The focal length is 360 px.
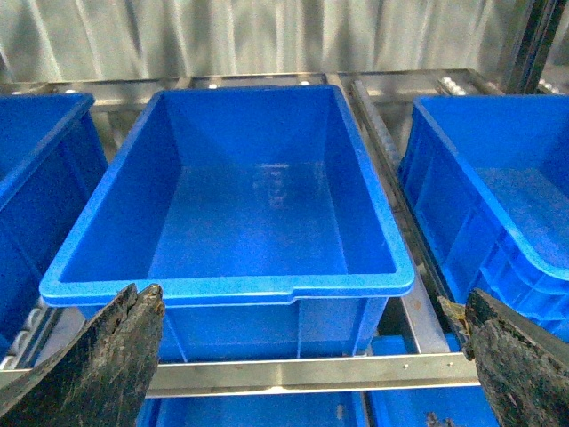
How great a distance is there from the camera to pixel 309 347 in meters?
0.41

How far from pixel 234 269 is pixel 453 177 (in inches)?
13.59

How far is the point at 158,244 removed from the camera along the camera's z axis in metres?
0.59

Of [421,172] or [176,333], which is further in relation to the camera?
[421,172]

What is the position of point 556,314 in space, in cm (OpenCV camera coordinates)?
(28.9, 10.3, 37.4)

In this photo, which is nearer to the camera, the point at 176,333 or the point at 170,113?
the point at 176,333

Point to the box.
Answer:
(222,286)

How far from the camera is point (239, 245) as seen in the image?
1.930 feet

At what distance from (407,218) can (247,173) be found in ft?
1.13

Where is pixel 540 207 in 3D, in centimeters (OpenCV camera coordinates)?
(48.0, -1.9, 65.7)

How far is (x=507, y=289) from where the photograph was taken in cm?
37.9

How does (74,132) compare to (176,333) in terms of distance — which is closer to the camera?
(176,333)

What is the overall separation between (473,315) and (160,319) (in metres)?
0.09

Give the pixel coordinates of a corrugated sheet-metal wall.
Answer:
(249, 36)

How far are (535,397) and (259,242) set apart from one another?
20.91 inches

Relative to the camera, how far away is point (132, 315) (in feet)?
0.28

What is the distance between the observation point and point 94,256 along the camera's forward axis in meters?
0.39

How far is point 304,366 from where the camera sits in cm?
39.5

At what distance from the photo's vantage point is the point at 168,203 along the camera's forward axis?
2.173 feet
